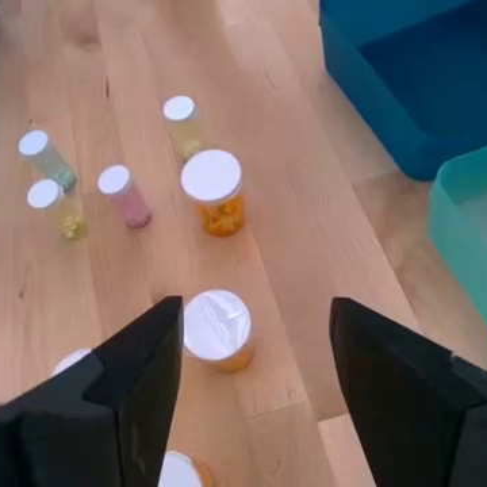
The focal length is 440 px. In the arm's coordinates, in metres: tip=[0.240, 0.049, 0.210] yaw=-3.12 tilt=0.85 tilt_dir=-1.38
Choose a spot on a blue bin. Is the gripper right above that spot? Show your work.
Blue bin: at (447, 69)
Where the gripper would land: (297, 417)
Offset right in the picture ≈ 0.166 m
Offset up in the picture ≈ 0.306 m
Picture right, in the arm's axes = (cos(yaw), sin(yaw)) = (cos(-3.12), sin(-3.12)) = (-1.000, -0.022)
Picture up, in the arm's axes = (-sin(yaw), cos(yaw)) = (0.022, -1.000)
Move = offset right * picture right + offset up * picture up = 0.166 * (-1.000, -0.022) + 0.306 * (0.022, -1.000) = (-0.159, -0.310) m
Target = tip + move = (0.240, 0.049) + (-0.159, -0.310) = (0.081, -0.261) m
Length of the move = sqrt((-0.159)^2 + (-0.310)^2) = 0.348 m
Lined up (within 0.02 m)? 0.348 >= 0.02, so no
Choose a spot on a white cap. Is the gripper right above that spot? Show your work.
White cap: at (213, 168)
Where the gripper would land: (297, 417)
Offset right in the picture ≈ -0.046 m
Offset up in the picture ≈ 0.167 m
Picture right, in the arm's axes = (cos(yaw), sin(yaw)) = (cos(-3.12), sin(-3.12)) = (-1.000, -0.022)
Picture up, in the arm's axes = (-sin(yaw), cos(yaw)) = (0.022, -1.000)
Move = offset right * picture right + offset up * picture up = -0.046 * (-1.000, -0.022) + 0.167 * (0.022, -1.000) = (0.050, -0.166) m
Target = tip + move = (0.240, 0.049) + (0.050, -0.166) = (0.290, -0.117) m
Length of the move = sqrt(0.050^2 + (-0.166)^2) = 0.173 m
Lined up (within 0.02 m)? 0.173 >= 0.02, so no
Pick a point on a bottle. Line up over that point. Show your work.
Bottle: at (38, 150)
Where the gripper would land: (297, 417)
Offset right in the picture ≈ -0.195 m
Offset up in the picture ≈ 0.203 m
Picture right, in the arm's axes = (cos(yaw), sin(yaw)) = (cos(-3.12), sin(-3.12)) = (-1.000, -0.022)
Picture up, in the arm's axes = (-sin(yaw), cos(yaw)) = (0.022, -1.000)
Move = offset right * picture right + offset up * picture up = -0.195 * (-1.000, -0.022) + 0.203 * (0.022, -1.000) = (0.199, -0.199) m
Target = tip + move = (0.240, 0.049) + (0.199, -0.199) = (0.439, -0.150) m
Length of the move = sqrt(0.199^2 + (-0.199)^2) = 0.281 m
Already lined up (within 0.02 m)? 0.281 >= 0.02, so no
